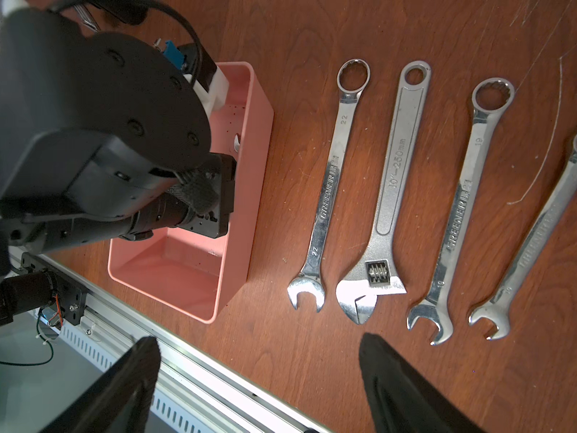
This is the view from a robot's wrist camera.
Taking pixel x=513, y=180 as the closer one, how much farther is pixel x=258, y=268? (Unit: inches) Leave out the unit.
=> 2.9
